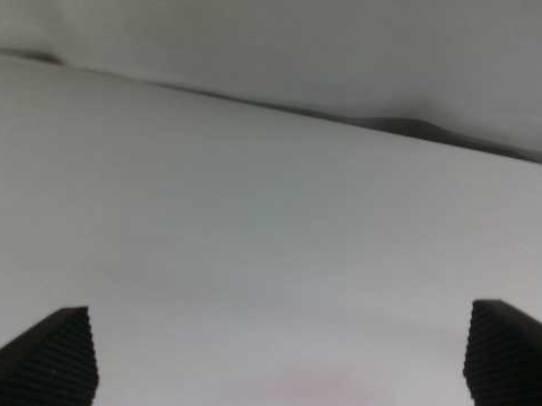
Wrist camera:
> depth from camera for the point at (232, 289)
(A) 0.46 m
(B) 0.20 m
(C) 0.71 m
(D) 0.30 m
A
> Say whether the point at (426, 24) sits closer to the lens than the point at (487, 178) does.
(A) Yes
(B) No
A
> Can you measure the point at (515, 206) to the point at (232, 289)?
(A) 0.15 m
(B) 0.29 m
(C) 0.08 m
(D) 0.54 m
B
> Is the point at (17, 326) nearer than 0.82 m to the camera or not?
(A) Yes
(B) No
A
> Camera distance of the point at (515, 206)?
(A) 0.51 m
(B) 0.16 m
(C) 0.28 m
A
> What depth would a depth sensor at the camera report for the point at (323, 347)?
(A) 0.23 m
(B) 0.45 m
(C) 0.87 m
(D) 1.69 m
B
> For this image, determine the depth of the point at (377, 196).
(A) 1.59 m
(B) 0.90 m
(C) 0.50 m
C
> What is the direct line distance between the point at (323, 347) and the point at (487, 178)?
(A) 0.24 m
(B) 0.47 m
A
